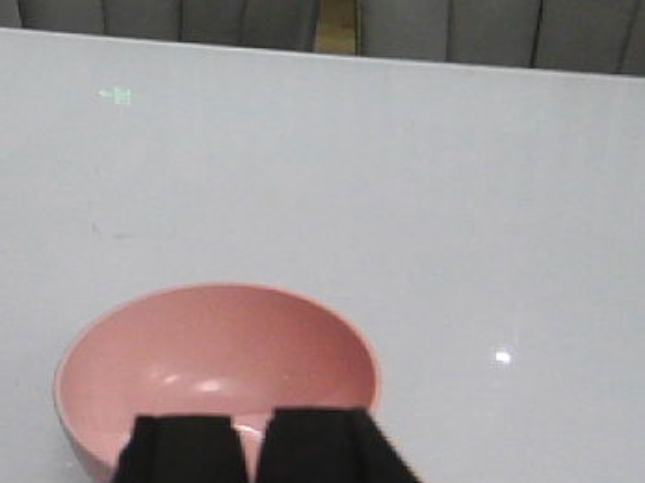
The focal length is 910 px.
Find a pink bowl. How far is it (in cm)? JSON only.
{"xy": [218, 372], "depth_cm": 43.6}
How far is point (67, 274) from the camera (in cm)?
55.9
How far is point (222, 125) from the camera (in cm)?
76.2
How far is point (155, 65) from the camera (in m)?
0.891
